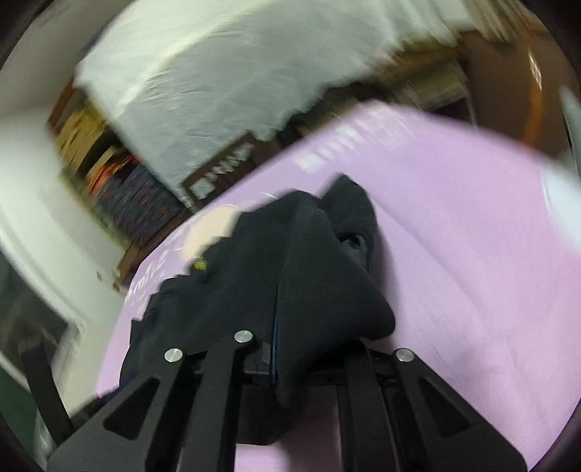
The picture puts point (260, 171) at a depth of 51 cm.
Comparing how far point (307, 350) and point (108, 287) are from the camera, the nearer is point (307, 350).
distance from point (361, 182) to point (260, 171) is roughly 31 cm
